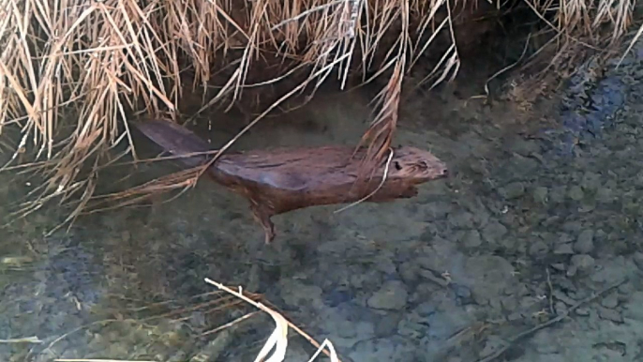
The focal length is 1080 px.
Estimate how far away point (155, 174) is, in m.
3.728
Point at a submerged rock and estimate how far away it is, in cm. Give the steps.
Position in the image: (389, 296)
Endpoints: (367, 304), (406, 291)
Span in pixels = √((406 - 367)² + (304 - 291)²) = 41 px
Actual span ≈ 13.0 cm
Depth = focal length × actual span / span in pixels = 1080 × 13.0 / 41 = 342.4 cm
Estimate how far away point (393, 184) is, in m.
3.732
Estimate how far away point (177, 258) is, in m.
3.531
